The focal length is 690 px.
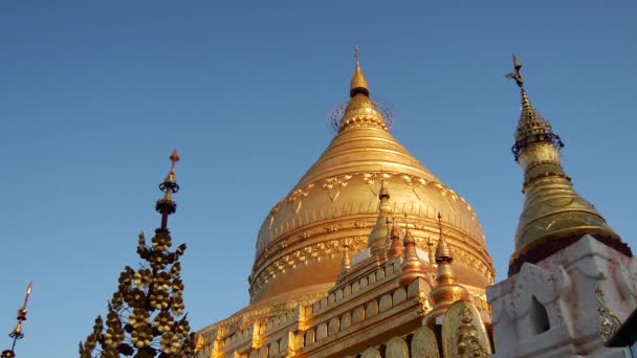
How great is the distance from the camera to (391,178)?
24719 millimetres

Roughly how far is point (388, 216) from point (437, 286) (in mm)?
7506

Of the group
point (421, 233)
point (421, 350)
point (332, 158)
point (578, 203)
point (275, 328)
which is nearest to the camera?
point (578, 203)

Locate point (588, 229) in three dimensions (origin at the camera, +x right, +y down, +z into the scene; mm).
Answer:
(3032, 571, 7770)

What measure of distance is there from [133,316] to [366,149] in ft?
72.0

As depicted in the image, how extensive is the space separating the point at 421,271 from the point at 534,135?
4871 millimetres

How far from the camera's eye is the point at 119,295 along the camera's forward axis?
226 inches

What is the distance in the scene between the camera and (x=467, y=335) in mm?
9188

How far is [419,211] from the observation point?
23516mm

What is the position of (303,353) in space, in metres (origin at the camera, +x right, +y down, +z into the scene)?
(-0.32, 3.62, 14.34)

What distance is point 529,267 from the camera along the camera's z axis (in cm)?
772

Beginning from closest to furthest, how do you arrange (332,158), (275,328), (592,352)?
(592,352) → (275,328) → (332,158)

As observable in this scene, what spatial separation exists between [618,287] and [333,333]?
25.2ft

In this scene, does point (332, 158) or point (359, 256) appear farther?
point (332, 158)

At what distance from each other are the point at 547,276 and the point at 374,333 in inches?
243

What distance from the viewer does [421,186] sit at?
24828 millimetres

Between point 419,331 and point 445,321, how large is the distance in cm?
98

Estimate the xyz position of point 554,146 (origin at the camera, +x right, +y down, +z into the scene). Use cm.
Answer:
(317, -44, 927)

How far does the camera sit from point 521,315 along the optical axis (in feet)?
24.8

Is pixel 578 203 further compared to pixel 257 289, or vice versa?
pixel 257 289

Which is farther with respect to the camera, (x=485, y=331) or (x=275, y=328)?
(x=275, y=328)

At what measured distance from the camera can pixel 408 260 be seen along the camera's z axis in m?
13.7

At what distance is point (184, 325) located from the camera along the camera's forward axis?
18.7 ft
